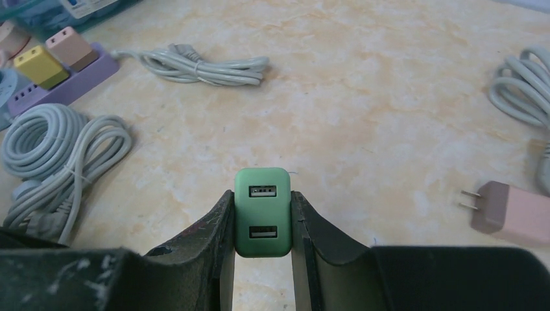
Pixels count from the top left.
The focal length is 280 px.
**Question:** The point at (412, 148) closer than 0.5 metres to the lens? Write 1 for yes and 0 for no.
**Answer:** 1

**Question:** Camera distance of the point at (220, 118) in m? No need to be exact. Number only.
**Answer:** 0.36

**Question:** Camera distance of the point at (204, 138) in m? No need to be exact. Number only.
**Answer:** 0.35

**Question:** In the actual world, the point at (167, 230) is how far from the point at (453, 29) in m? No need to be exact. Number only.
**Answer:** 0.42

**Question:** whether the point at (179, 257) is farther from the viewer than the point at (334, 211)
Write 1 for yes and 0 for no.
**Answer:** 0

